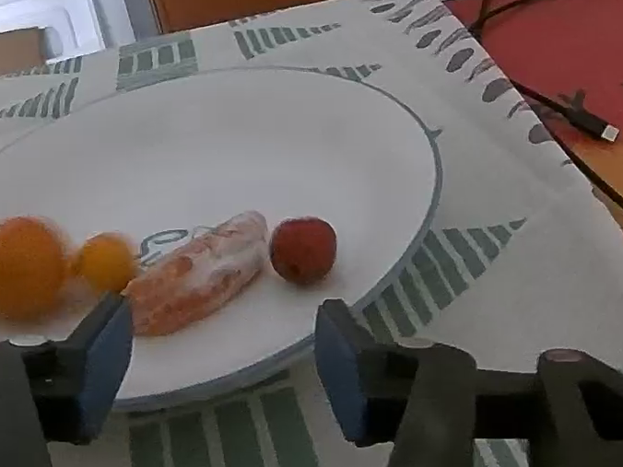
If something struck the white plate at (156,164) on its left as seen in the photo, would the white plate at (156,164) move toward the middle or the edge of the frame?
the middle

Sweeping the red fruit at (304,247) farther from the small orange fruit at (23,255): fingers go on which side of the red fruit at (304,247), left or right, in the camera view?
left

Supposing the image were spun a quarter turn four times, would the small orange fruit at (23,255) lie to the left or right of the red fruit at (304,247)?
left

